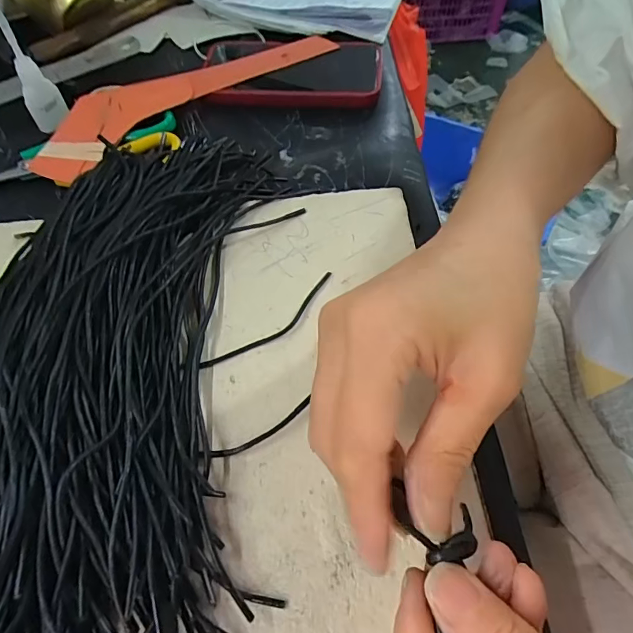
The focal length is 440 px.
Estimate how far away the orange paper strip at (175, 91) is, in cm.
39.9
